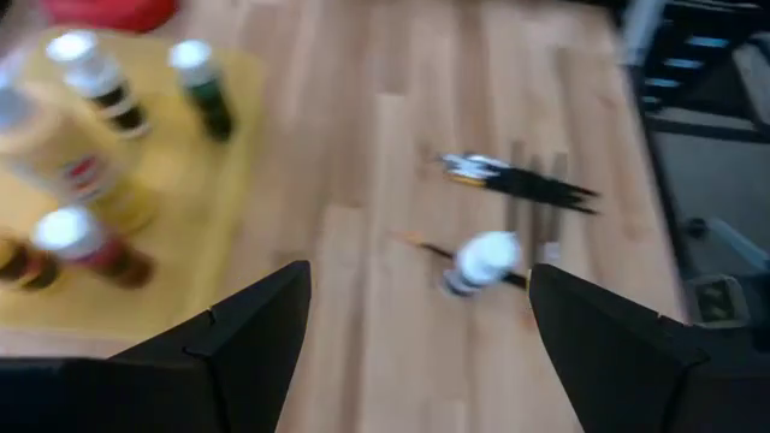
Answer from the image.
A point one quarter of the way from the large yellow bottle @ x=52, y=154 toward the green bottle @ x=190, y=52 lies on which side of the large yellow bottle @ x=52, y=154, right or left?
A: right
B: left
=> A
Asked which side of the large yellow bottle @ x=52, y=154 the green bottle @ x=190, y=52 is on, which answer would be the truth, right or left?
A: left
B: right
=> B
